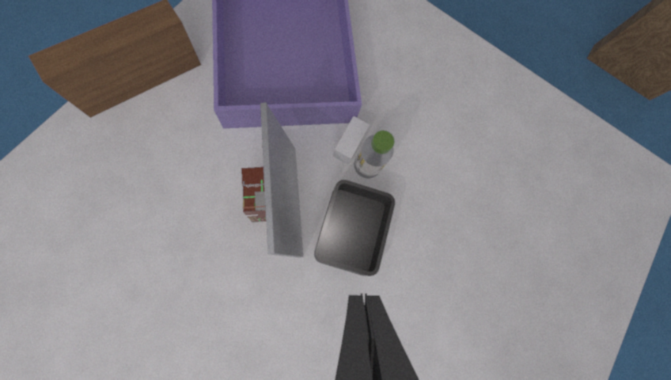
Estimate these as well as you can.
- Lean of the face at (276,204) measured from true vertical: 13 degrees
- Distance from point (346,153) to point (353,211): 94 mm
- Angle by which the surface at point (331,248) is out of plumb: 90 degrees
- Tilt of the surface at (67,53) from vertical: 90 degrees
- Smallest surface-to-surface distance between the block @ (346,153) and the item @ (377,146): 5 mm
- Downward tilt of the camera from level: 74 degrees
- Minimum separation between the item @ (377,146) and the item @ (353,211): 27 mm
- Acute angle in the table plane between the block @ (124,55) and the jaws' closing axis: 35 degrees
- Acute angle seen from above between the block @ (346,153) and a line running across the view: 62 degrees
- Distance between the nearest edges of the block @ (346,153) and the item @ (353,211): 40 mm
